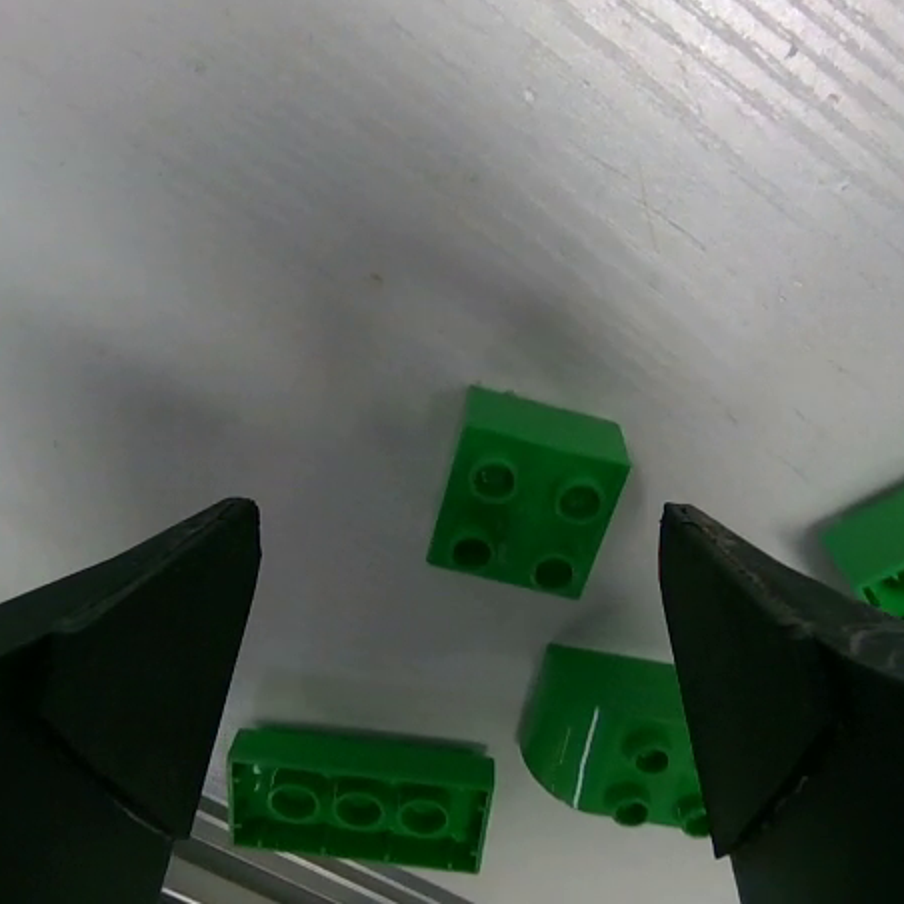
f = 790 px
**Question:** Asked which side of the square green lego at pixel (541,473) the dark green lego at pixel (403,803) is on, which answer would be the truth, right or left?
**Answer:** left

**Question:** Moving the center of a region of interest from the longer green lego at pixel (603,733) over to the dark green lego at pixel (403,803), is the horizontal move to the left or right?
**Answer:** left

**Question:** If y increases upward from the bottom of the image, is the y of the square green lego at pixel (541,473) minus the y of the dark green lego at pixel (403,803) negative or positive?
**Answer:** positive

